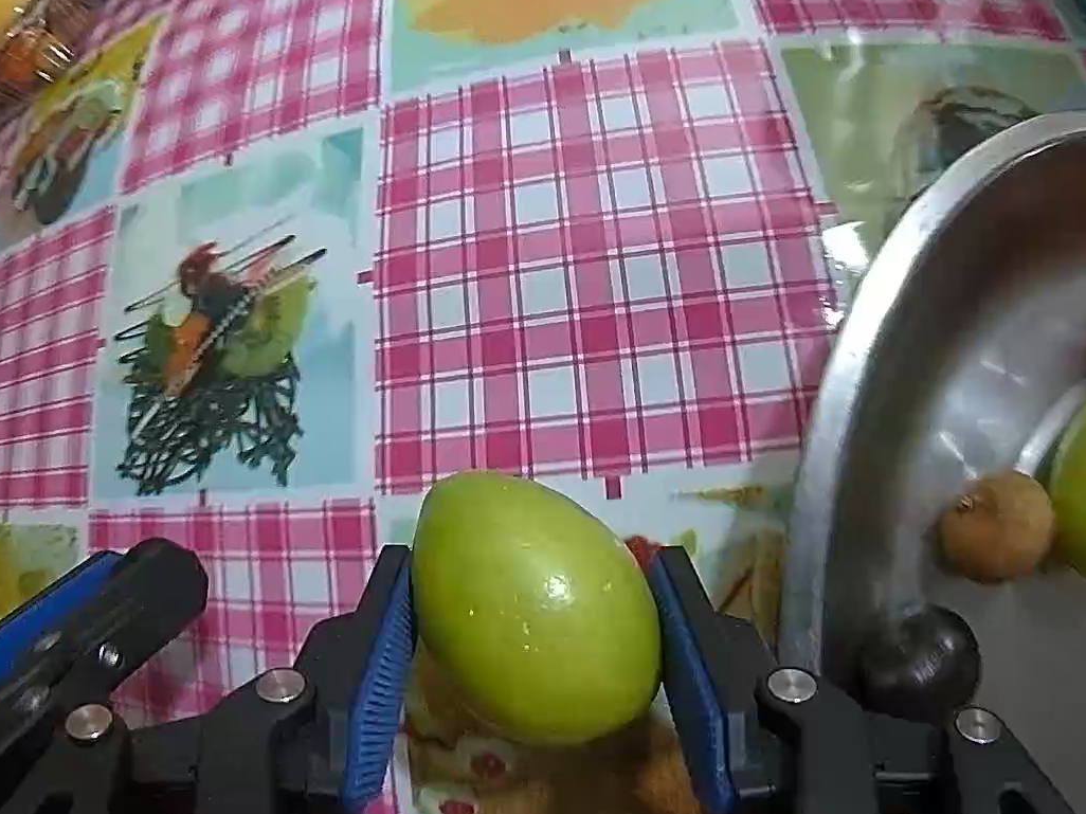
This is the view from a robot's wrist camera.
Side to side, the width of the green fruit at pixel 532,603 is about 3.9 centimetres.
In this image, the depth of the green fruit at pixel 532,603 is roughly 9.6 centimetres.
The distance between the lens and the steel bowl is 13.4 centimetres.
